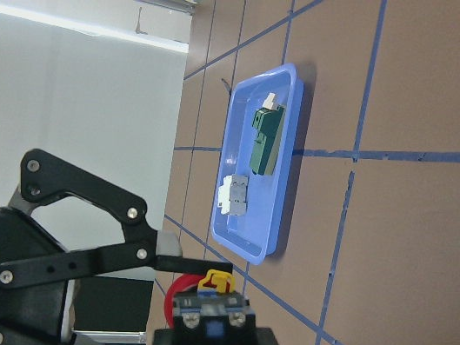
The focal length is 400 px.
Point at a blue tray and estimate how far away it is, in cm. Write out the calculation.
Location: (250, 235)
Opposite edges: (239, 255), (271, 71)
Size in the image = √((271 - 239)² + (255 - 71)²) = 187 px
Actual size ≈ 33.0 cm
Distance from the camera = focal length × actual size / size in the image = 400 × 33.0 / 187 = 70.6 cm
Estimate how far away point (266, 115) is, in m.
0.667
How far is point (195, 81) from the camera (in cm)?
124.8
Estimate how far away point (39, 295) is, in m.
0.175
